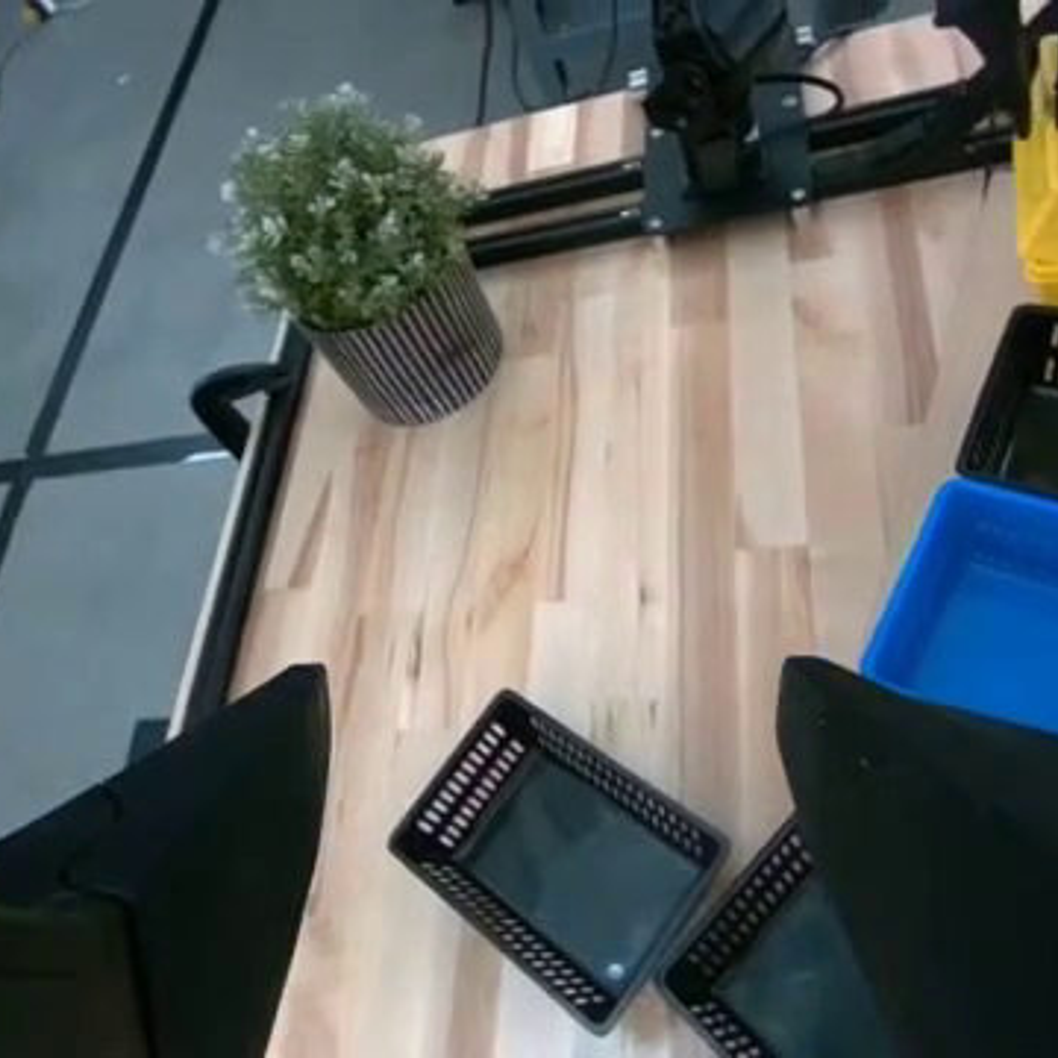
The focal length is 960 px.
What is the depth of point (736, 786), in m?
0.53
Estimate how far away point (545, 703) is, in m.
0.60
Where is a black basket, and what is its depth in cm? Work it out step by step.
Location: (548, 841)
Edges: (492, 943), (625, 767)
Span in the image = √((625 - 492)² + (943 - 767)²) = 221 px
Actual span ≈ 11.5 cm
Depth = focal length · actual span / span in the image = 960 · 11.5 / 221 = 50.0 cm
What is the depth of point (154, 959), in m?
0.06
